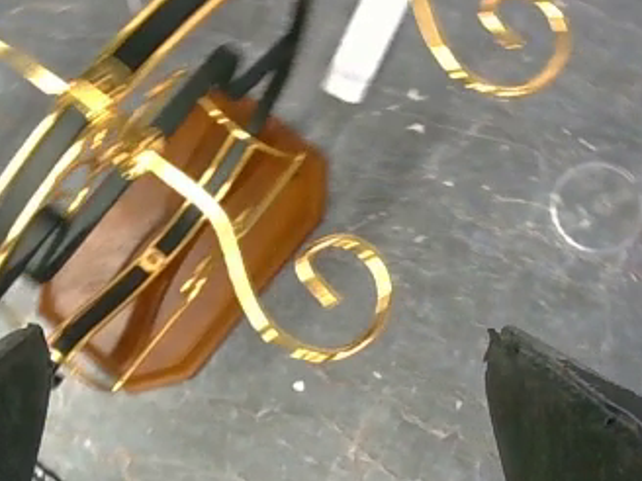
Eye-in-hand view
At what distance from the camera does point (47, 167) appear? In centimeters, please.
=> 25.9 centimetres
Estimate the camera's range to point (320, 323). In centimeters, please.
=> 53.8 centimetres
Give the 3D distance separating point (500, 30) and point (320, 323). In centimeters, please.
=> 24.7 centimetres
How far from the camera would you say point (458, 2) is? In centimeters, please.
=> 57.3 centimetres
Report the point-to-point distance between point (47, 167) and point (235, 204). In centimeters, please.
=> 27.4 centimetres
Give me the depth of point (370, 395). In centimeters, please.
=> 53.1 centimetres
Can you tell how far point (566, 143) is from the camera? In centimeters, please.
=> 56.0 centimetres
